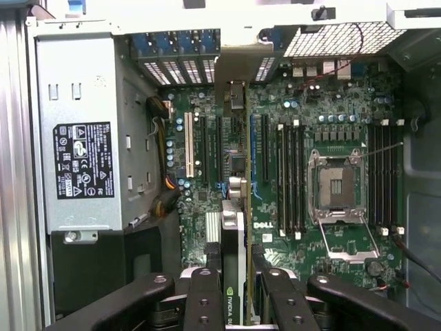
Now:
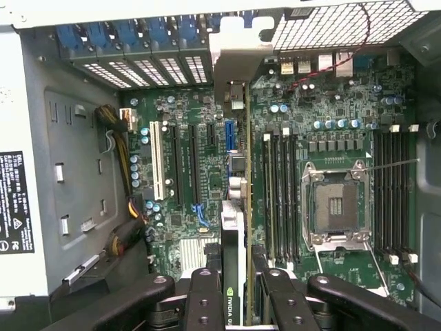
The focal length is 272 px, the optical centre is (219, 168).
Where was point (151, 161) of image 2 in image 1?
[184, 145]
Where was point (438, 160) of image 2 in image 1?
[420, 148]
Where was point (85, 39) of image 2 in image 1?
[150, 44]
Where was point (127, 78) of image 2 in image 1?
[170, 76]
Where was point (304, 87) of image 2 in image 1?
[311, 87]
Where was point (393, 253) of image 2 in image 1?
[384, 226]
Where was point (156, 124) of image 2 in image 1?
[190, 115]
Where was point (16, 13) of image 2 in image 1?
[114, 24]
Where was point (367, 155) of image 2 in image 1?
[363, 145]
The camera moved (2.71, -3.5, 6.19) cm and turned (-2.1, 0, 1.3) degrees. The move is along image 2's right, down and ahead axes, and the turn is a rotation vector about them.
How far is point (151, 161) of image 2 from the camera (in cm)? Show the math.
Match in image 1: (184, 145)
Lens distortion: small
Corrected for the turn = (184, 145) rotated by (2.1, 0, -1.3) degrees = (183, 136)
Shift in x = 183 - 151 = 32 px
Pixels from centre = 183 - 219 = -36 px
Depth = (focal length * move right - pixels from centre * move ahead) / shift = (272 * 2.71 - (-36) * 6.19) / 32 = (737.12 - (-222.84)) / 32 = 959.96 / 32 = 30.0 cm
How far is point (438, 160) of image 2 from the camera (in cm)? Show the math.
Match in image 1: (420, 148)
Lens distortion: small
Corrected for the turn = (420, 148) rotated by (2.1, 0, -1.3) degrees = (420, 133)
Shift in y = 133 - 160 = -27 px
Pixels from centre = 133 - 168 = -35 px
Depth = (focal length * move down - pixels from centre * move ahead) / shift = (272 * (-3.5) - (-35) * 6.19) / (-27) = (-952 - (-216.65)) / (-27) = -735.35 / (-27) = 27.2 cm
